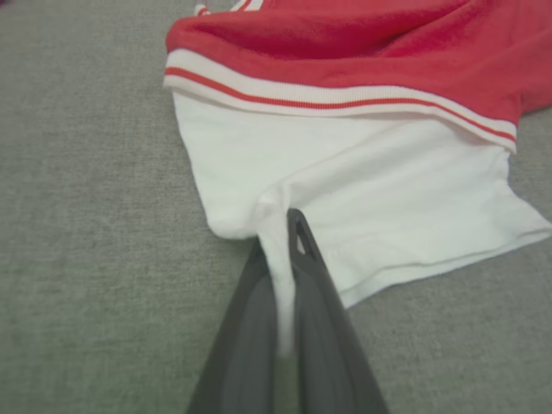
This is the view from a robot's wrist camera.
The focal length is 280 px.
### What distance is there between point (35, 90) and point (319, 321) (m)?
0.167 m

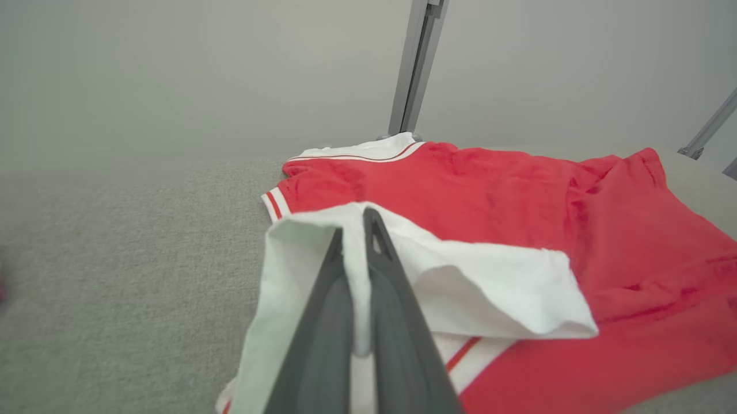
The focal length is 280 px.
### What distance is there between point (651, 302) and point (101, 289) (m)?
0.316 m

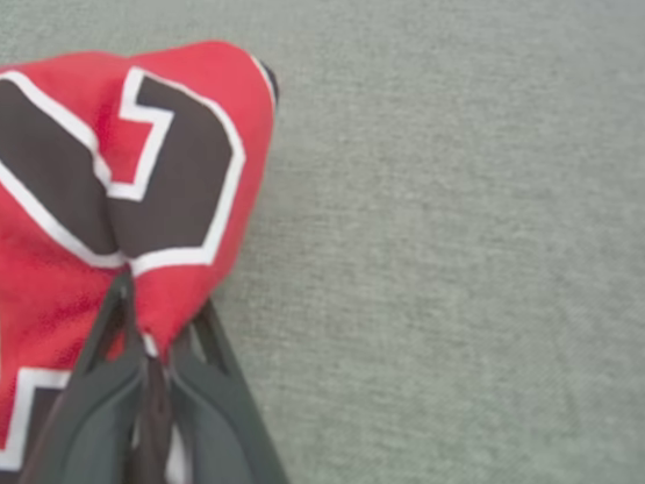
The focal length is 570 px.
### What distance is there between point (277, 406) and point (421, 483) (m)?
0.029 m

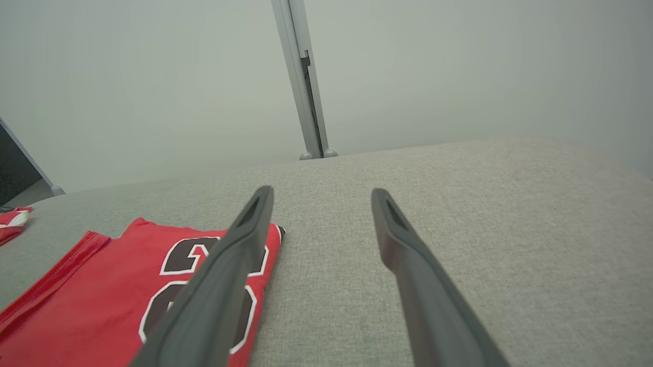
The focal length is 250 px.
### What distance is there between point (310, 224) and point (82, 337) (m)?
0.187 m

